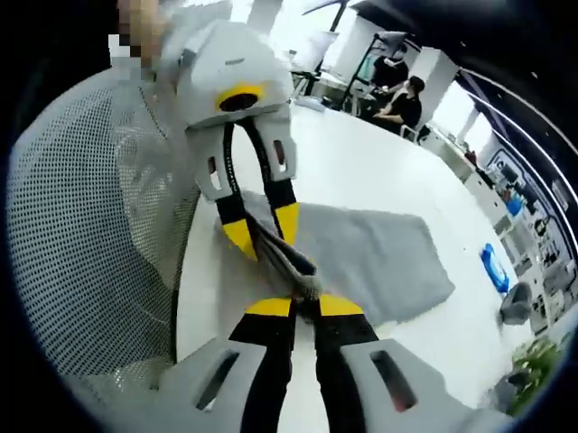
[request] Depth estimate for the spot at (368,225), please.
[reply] Roughly 0.287 m.
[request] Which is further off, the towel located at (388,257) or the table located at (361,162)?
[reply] I'd go with the table.
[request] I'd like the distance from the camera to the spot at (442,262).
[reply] About 0.291 m from the camera.
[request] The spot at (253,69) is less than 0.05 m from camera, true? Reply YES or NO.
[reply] NO
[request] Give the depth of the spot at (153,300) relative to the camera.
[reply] Around 0.130 m.
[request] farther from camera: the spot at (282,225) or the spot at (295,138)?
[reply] Probably the spot at (295,138).
